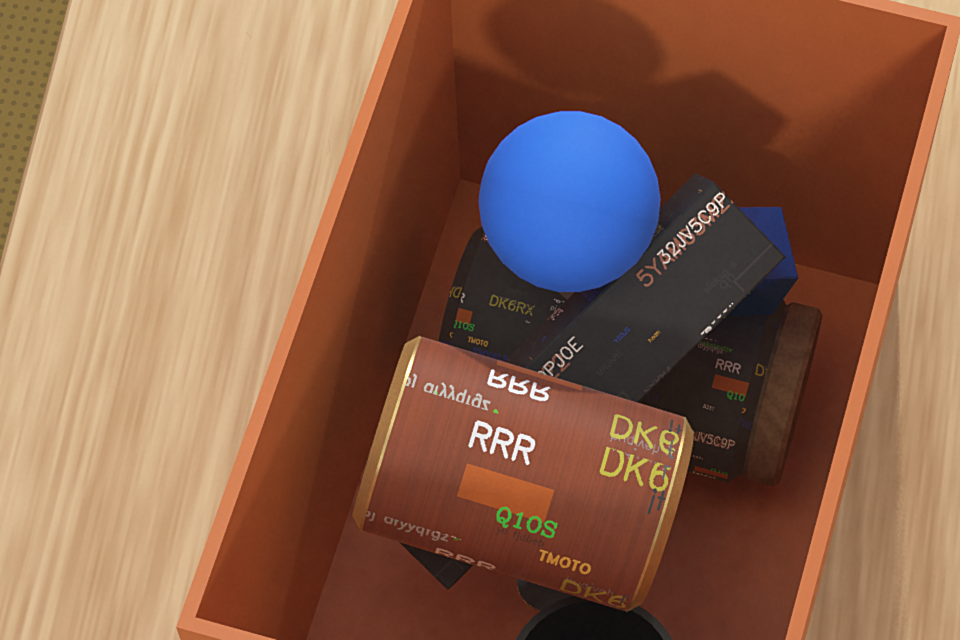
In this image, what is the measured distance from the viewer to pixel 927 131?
106.3cm

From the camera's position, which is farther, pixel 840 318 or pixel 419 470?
pixel 840 318

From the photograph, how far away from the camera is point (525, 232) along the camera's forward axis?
3.522 feet

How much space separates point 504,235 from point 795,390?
16.1cm

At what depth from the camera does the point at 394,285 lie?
120.7cm

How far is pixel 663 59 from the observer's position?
1161mm

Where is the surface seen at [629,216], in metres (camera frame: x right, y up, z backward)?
(0.054, 0.037, -1.074)

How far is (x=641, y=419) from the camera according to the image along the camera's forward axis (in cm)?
107.2

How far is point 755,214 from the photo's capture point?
1.17m

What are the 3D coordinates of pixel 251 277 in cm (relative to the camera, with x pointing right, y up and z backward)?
(-9.9, 1.8, -128.9)

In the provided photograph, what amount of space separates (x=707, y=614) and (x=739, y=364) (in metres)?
0.11

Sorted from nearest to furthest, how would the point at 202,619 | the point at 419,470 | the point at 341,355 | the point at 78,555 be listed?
the point at 202,619
the point at 419,470
the point at 341,355
the point at 78,555

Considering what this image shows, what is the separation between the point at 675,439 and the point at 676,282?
0.232ft

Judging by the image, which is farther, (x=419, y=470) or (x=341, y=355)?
(x=341, y=355)

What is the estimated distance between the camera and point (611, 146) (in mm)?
1076

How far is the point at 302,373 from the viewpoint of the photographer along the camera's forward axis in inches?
41.94

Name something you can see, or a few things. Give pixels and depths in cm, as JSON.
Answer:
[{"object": "ball", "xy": [569, 201], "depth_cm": 106.6}]
